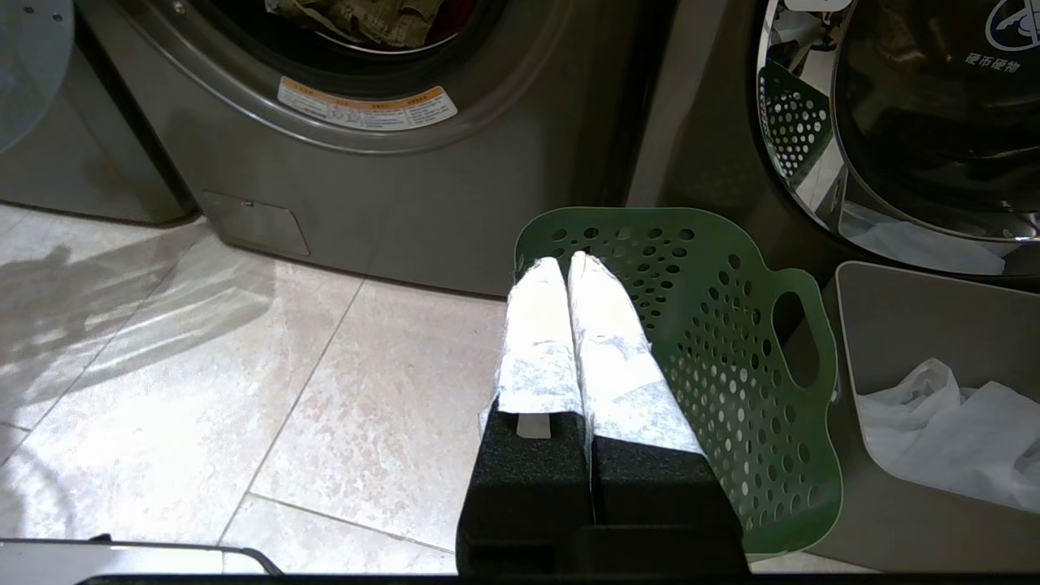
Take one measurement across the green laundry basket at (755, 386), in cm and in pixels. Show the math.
Physical span ≈ 37.3 cm
Edge pixels: (607, 208), (841, 490)
Span in pixels = √((841 − 607)² + (490 − 208)²) = 366 px
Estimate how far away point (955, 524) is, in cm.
53.9
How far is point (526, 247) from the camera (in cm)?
62.0
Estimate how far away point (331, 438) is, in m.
0.782
